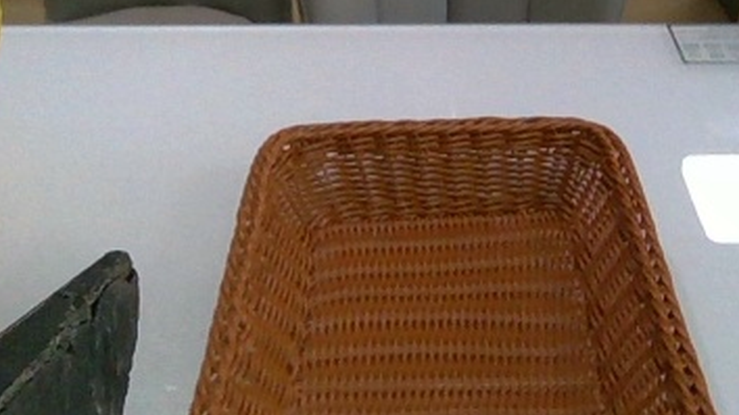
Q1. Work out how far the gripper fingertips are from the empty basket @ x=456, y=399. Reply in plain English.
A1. 38.7 centimetres, roughly.

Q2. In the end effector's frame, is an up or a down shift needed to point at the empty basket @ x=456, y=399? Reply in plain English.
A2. It's down.

